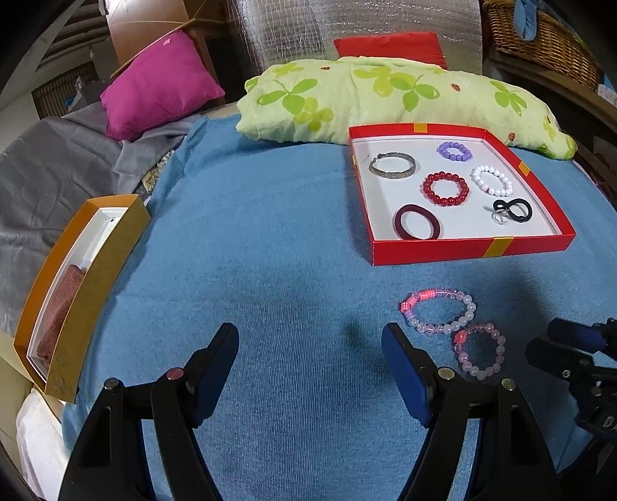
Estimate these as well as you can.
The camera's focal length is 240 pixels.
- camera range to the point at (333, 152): 14.0 in.
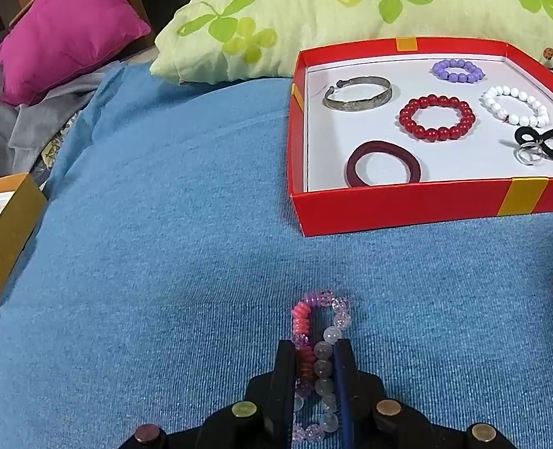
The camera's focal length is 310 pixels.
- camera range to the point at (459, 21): 10.8 in.
